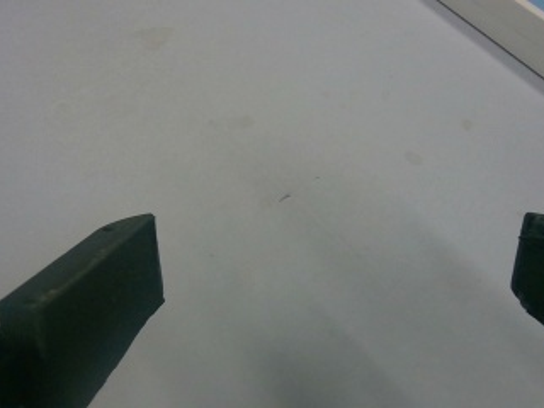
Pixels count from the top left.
I want to know how far point column 483, row 123 is from the camera. Give it in millimetres. Return JSON.
=> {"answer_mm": 198}
Compared with point column 22, row 238, is point column 123, row 368 closer to the camera? Return JSON.
=> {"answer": true}
From the camera's point of view, which is nearer: point column 48, row 252 or point column 11, row 68? Return JSON.
=> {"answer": "point column 48, row 252"}
What distance is point column 31, row 257 from the camera at in millimetres? Return JSON.
=> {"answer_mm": 159}
